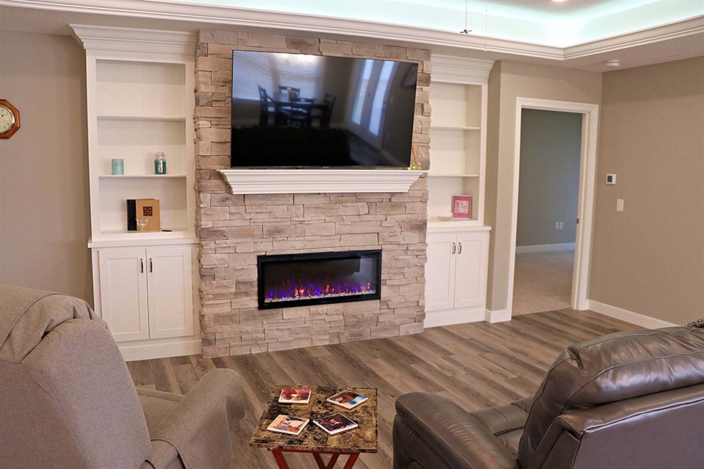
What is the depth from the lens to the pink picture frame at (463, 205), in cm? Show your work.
Edge pixels: (461, 195), (461, 218)
True size across the line of sight ≈ 22.1 cm
Apparent size = 218 − 195 = 23 px
Focal length ≈ 550 px
Depth = focal length × true size / apparent size = 550 × 22.1 / 23 = 528.5 cm
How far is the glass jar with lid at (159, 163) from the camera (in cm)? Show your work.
Edge pixels: (160, 151), (160, 174)
True size across the line of sight ≈ 17.4 cm
Apparent size = 174 − 151 = 23 px
Depth = focal length × true size / apparent size = 550 × 17.4 / 23 = 416.1 cm
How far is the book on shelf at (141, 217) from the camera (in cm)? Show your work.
Edge pixels: (127, 215), (159, 215)
True size across the line of sight ≈ 25.2 cm
Apparent size = 159 − 127 = 32 px
Depth = focal length × true size / apparent size = 550 × 25.2 / 32 = 433.1 cm
